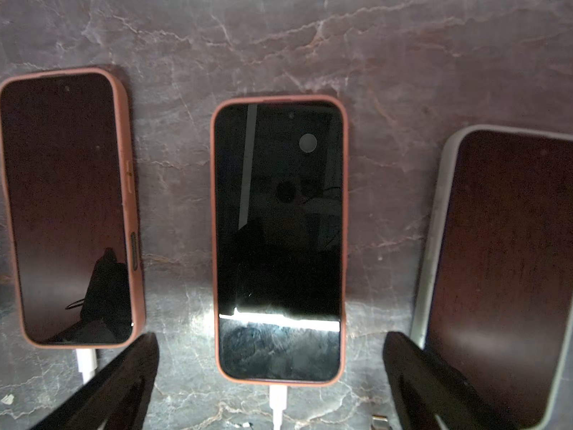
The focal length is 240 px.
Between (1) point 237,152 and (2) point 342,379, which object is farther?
(2) point 342,379

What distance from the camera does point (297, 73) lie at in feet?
0.453

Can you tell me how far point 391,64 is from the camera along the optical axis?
139 millimetres

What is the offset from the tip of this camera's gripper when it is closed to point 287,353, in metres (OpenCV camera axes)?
(0.007, 0.024, 0.043)

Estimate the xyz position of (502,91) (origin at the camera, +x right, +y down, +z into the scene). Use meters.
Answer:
(0.118, -0.063, 0.142)

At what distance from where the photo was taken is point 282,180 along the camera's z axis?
13.2 cm

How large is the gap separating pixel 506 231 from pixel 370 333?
0.088 meters

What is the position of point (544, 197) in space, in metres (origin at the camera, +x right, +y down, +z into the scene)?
(0.132, -0.009, 0.135)

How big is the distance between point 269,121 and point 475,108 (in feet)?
0.378

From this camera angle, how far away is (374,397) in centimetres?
15.2

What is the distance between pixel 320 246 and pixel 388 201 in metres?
0.047

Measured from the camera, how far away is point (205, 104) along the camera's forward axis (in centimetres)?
13.7

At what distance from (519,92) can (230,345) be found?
20.7 cm

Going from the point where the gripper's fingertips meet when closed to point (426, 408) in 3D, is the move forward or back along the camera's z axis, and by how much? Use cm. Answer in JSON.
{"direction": "back", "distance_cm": 1.9}

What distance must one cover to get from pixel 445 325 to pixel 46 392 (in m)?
0.247

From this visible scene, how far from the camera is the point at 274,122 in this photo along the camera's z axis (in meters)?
0.130

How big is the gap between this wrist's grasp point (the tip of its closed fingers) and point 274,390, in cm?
6.6

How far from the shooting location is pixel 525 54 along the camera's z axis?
14.1cm

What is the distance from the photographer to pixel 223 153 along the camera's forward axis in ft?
0.427

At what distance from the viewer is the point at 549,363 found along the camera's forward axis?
0.142 m

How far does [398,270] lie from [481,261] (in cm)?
4.0

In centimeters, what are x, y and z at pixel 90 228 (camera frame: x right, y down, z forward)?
(-11.3, 0.7, 13.0)

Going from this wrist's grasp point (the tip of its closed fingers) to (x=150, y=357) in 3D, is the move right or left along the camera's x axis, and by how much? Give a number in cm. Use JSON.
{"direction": "left", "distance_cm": 4.4}
